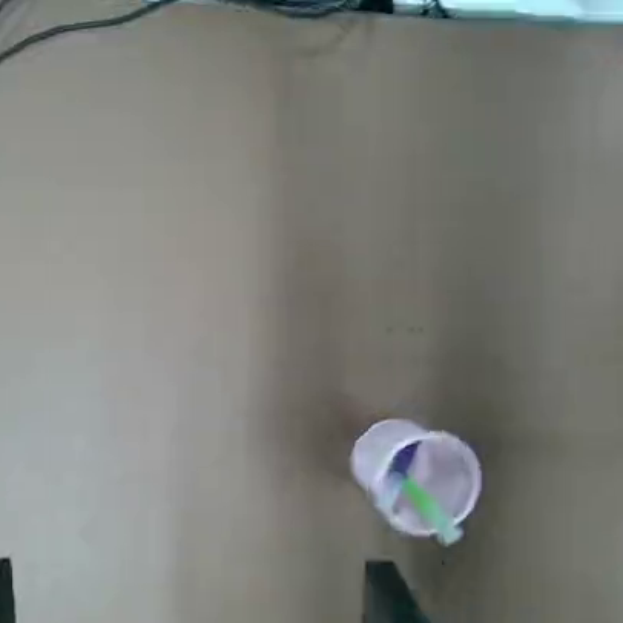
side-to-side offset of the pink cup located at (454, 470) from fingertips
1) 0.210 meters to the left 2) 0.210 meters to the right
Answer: 2
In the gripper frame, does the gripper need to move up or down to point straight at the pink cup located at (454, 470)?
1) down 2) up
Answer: 1
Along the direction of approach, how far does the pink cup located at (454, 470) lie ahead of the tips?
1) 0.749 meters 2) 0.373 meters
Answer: 2
